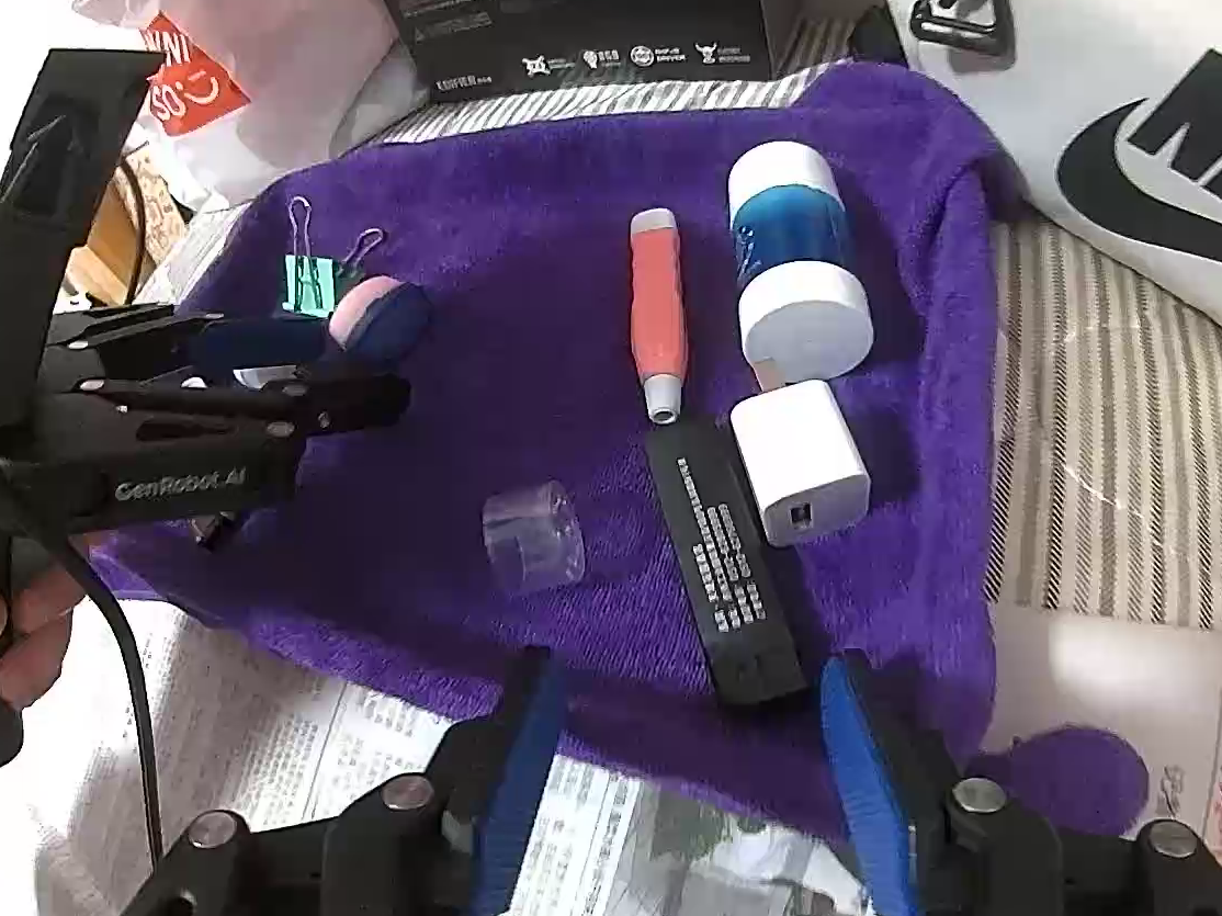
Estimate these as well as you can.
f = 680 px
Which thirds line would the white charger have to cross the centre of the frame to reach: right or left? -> left
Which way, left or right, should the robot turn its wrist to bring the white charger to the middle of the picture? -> right
